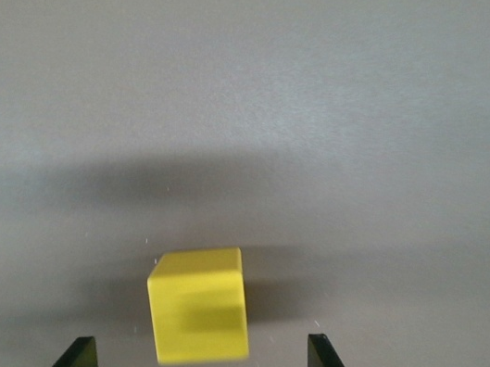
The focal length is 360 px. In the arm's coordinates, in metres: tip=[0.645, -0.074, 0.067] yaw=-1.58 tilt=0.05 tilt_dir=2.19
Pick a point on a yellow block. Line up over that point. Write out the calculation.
Yellow block: at (196, 292)
Spot straight below the gripper: (204, 335)
Gap right in the image ≈ -0.003 m
Gap up in the image ≈ 0.022 m
Image right, in the arm's axes = (cos(yaw), sin(yaw)) = (cos(-1.58), sin(-1.58)) = (-0.009, -1.000)
Image up, in the arm's axes = (-sin(yaw), cos(yaw)) = (1.000, -0.009)
Move = gap right × image right + gap up × image up = -0.003 × (-0.009, -1.000) + 0.022 × (1.000, -0.009) = (0.022, 0.003) m
Goal = tip + move = (0.645, -0.074) + (0.022, 0.003) = (0.667, -0.071) m
Distance to move = √(0.022² + 0.003²) = 0.022 m
Already lined up (within 0.02 m)? 0.022 ≥ 0.02, so no
